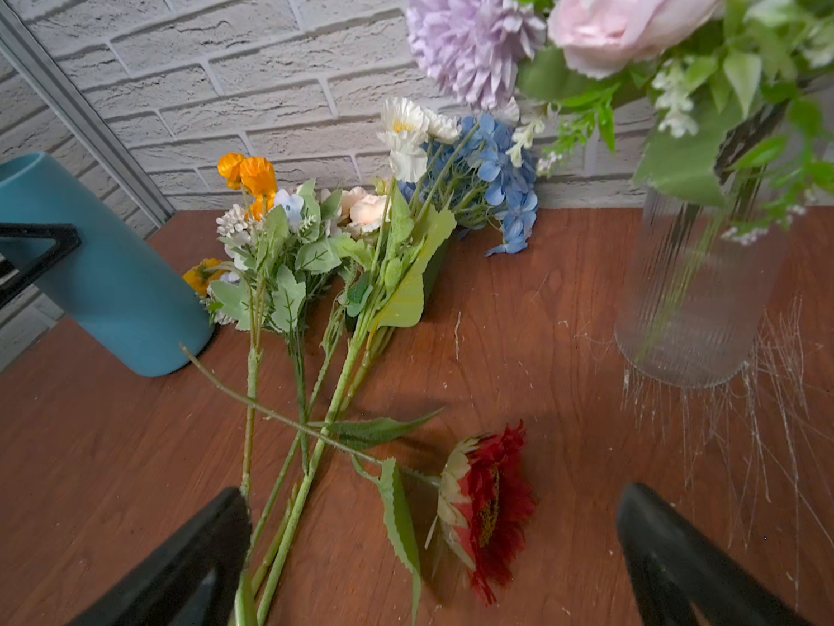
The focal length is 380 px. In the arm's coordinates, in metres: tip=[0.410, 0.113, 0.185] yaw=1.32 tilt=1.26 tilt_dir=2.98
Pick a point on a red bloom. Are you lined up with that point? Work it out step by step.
Red bloom: pixel (490, 509)
Spot straight below the gripper: (518, 611)
Gap right in the picture ≈ -0.006 m
Gap up in the picture ≈ 0.039 m
Picture right, in the arm's axes = (cos(yaw), sin(yaw)) = (cos(1.32), sin(1.32)) = (0.248, 0.969)
Picture up, in the arm's axes = (-sin(yaw), cos(yaw)) = (-0.969, 0.248)
Move = gap right * picture right + gap up * picture up = -0.006 * (0.248, 0.969) + 0.039 * (-0.969, 0.248) = (-0.039, 0.004) m
Goal = tip + move = (0.410, 0.113) + (-0.039, 0.004) = (0.371, 0.117) m
Distance to move = sqrt((-0.039)^2 + 0.004^2) = 0.039 m
Lined up (within 0.02 m)? 0.039 >= 0.02, so no
